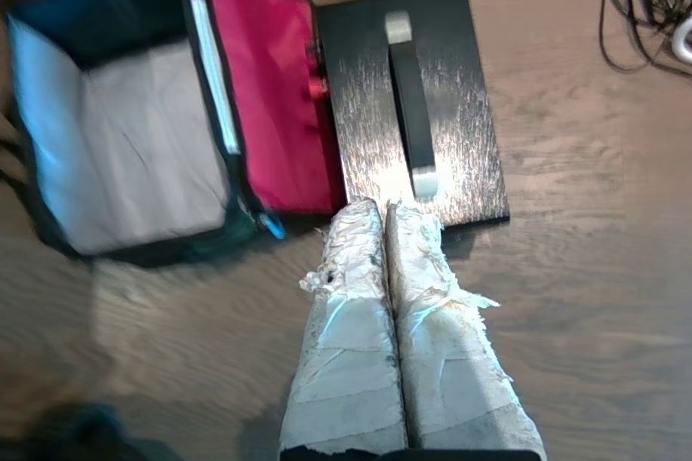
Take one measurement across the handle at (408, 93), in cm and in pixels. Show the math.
True size ≈ 19.3 cm
Endpoints: (394, 12), (427, 199)
Apparent size = √((427 - 394)² + (199 - 12)²) = 190 px
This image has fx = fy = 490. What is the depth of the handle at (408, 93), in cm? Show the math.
Distance = focal length × true size / apparent size = 490 × 19.3 / 190 = 49.8 cm
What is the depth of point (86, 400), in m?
0.60
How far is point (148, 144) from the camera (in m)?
0.62
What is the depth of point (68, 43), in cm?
56.2
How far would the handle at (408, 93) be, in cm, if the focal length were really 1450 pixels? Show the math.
Distance = focal length × true size / apparent size = 1450 × 19.3 / 190 = 147.3 cm
